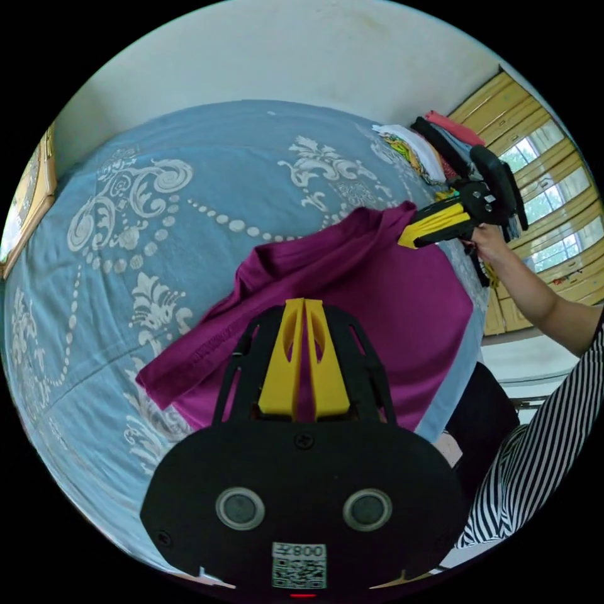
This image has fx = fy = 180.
1. The spot at column 197, row 345 or the spot at column 384, row 360: which one is farther away from the camera?
The spot at column 384, row 360 is the farther one.
2. The spot at column 164, row 357 or the spot at column 350, row 269: which one is farther away from the camera?
The spot at column 350, row 269 is the farther one.
3. The spot at column 363, row 216 or the spot at column 160, row 224: which one is farther away from the camera?
The spot at column 363, row 216 is the farther one.
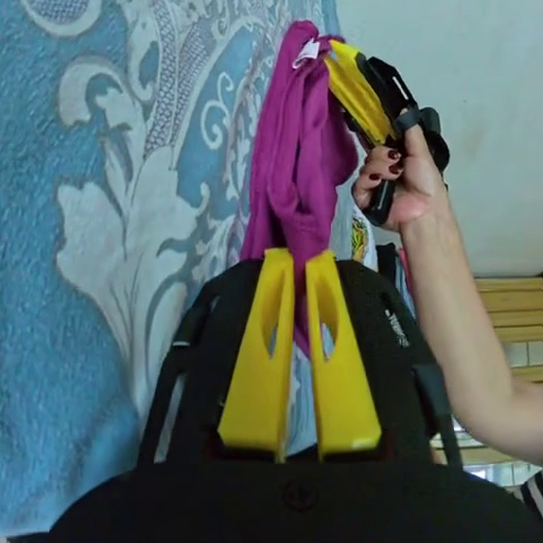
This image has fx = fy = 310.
4. The spot at column 198, row 420 or the spot at column 398, row 490: which one is farther away from the camera?
The spot at column 198, row 420 is the farther one.
5. The spot at column 460, row 159 or the spot at column 512, row 288: which one is farther away from the camera?
The spot at column 512, row 288 is the farther one.
6. The spot at column 87, row 111 or the spot at column 147, row 359: which one is farther away from the camera?
The spot at column 147, row 359 is the farther one.
